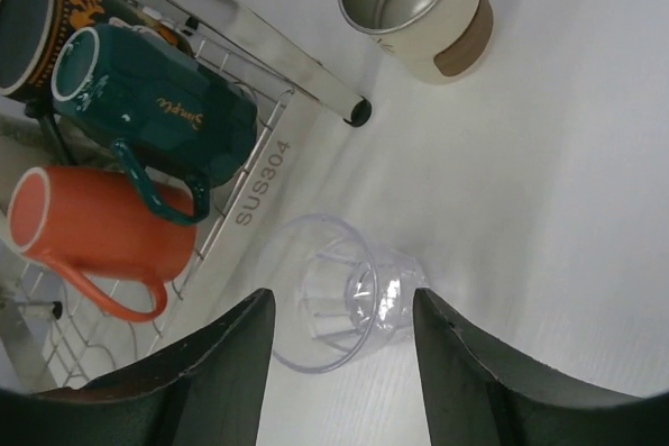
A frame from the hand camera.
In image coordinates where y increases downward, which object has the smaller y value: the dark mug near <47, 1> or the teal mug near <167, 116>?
the dark mug

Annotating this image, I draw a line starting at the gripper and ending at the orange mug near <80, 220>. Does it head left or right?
left

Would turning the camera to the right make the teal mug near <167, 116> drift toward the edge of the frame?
yes

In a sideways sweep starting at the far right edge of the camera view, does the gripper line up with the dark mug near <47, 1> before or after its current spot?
after

